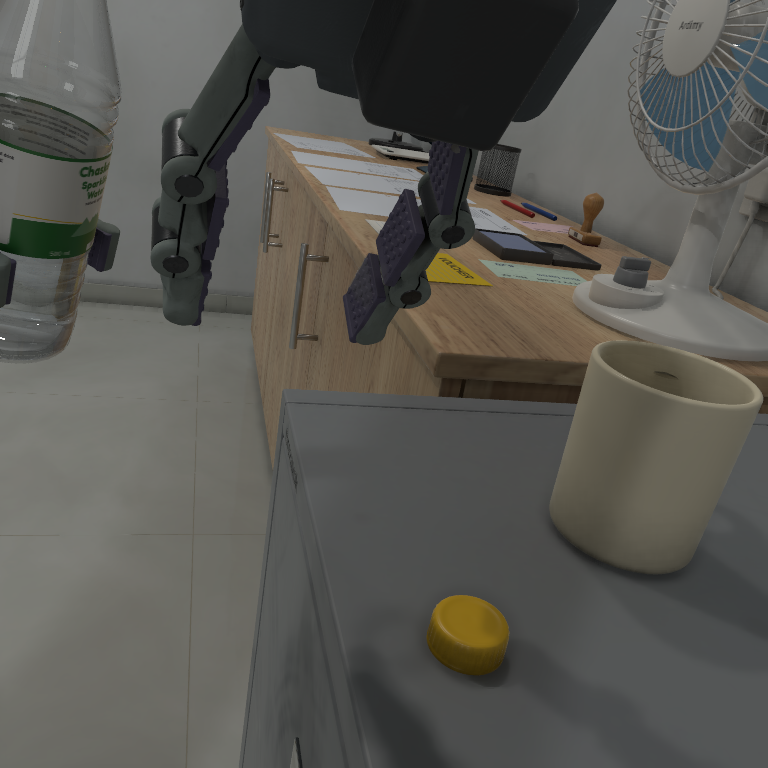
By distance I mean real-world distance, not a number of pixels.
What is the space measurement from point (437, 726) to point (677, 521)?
0.512 ft

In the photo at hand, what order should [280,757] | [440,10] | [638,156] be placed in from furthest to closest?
[638,156] > [280,757] > [440,10]

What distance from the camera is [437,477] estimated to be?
1.293 ft

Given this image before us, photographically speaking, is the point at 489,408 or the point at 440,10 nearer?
the point at 440,10

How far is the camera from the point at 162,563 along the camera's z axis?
1333 millimetres

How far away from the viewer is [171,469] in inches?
64.27

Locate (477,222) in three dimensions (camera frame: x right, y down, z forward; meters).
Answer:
(0.150, -0.258, 1.106)

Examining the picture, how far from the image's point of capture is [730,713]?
267 mm

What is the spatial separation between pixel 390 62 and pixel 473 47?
0.016m

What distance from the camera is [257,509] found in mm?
1544

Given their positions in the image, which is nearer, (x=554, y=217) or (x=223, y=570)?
(x=554, y=217)

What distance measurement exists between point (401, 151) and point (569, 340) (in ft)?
4.549

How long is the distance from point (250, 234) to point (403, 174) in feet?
3.876

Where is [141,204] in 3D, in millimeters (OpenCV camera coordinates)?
(-861, -637, 2453)

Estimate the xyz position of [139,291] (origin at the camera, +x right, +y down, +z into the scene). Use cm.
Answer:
(-90.9, -34.4, 257.0)

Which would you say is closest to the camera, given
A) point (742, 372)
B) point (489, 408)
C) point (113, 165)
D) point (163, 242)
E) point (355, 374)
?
point (163, 242)

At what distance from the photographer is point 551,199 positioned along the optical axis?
1.417 metres

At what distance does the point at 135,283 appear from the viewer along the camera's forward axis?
2.565m

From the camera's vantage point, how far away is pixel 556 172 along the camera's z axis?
1.404 metres

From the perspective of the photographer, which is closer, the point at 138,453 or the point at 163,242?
the point at 163,242

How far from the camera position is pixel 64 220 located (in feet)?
1.016

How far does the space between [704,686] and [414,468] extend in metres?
0.180

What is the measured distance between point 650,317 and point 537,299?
0.118 m
